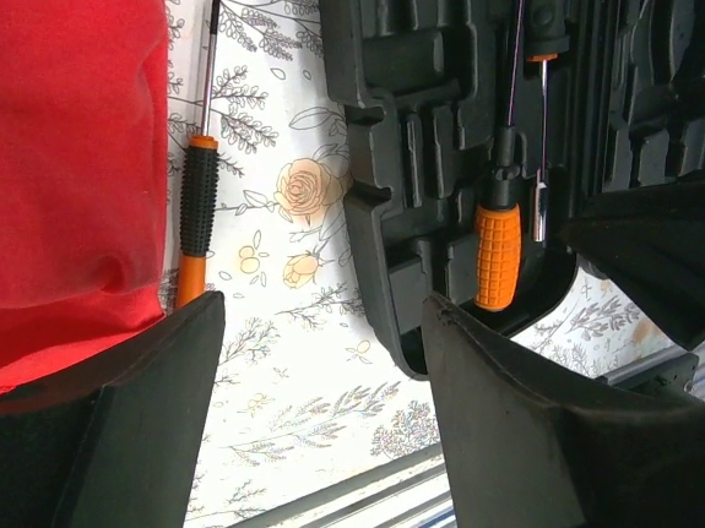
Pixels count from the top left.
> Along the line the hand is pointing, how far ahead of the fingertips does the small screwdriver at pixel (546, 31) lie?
5.4 inches
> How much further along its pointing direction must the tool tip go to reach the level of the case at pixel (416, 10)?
4.3 inches
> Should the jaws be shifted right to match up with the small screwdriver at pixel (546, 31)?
Yes
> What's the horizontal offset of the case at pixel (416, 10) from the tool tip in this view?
Right 1.5 inches
